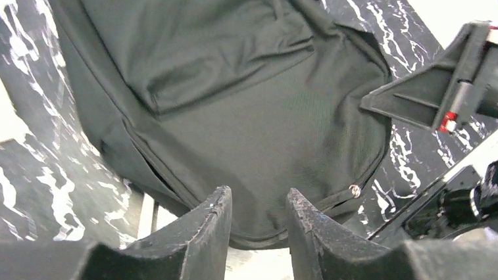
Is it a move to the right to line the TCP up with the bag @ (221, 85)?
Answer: No.
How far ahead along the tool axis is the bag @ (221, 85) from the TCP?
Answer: 7.4 in.
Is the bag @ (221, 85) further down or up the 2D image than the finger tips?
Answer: Up.
